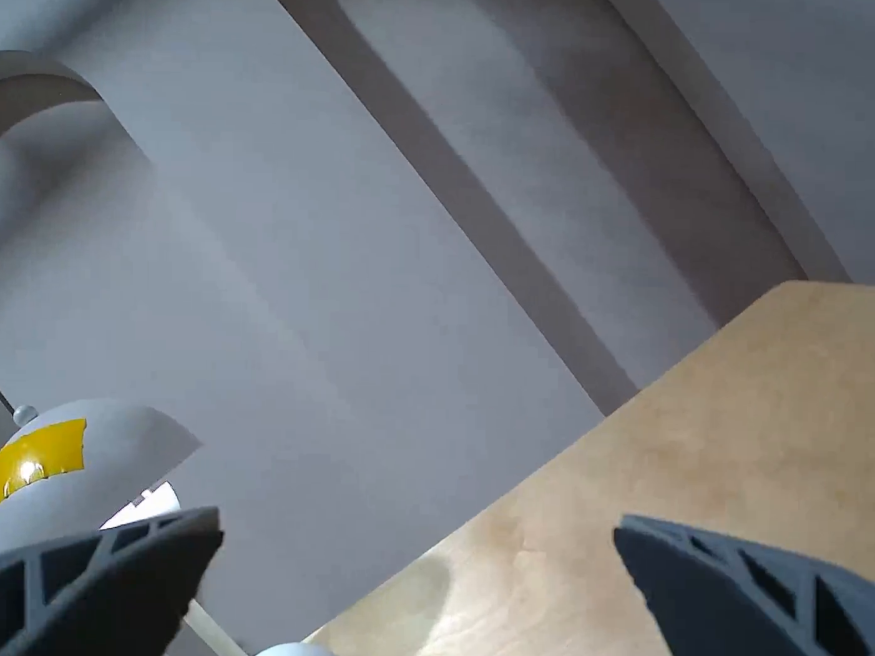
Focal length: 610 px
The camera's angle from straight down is 83°.
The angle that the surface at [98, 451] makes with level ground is 65°.
